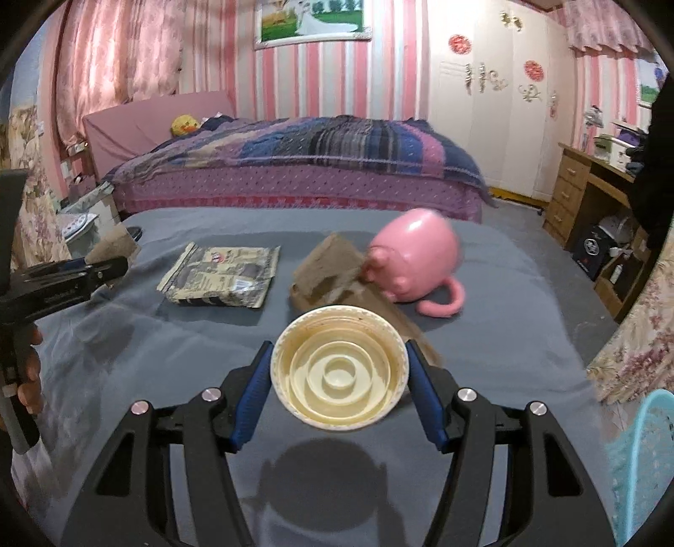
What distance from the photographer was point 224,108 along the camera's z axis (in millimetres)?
2319

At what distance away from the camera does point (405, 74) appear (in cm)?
203.4

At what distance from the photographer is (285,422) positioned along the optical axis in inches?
5.82

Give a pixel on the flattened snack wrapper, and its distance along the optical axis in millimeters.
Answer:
[221,276], 246 millimeters

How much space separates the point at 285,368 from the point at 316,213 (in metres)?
0.297

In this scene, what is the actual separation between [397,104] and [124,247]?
2.882 metres

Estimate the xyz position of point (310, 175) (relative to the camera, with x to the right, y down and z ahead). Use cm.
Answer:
(-10.5, -39.2, 95.5)

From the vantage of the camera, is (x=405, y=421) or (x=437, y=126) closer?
(x=405, y=421)

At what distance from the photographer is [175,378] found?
16.7 centimetres

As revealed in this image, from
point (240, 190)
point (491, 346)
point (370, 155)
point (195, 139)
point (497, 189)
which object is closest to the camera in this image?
point (491, 346)

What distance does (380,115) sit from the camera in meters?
2.375

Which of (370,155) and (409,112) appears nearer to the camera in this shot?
(370,155)

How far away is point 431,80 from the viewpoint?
5.260ft

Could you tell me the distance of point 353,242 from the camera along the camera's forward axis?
0.291m

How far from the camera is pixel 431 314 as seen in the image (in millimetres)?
217

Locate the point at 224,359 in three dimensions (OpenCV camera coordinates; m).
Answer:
(-0.091, 0.067, 0.187)

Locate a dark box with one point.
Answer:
(592,248)

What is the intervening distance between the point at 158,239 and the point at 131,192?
4.288ft

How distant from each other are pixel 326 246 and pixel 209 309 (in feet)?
0.427
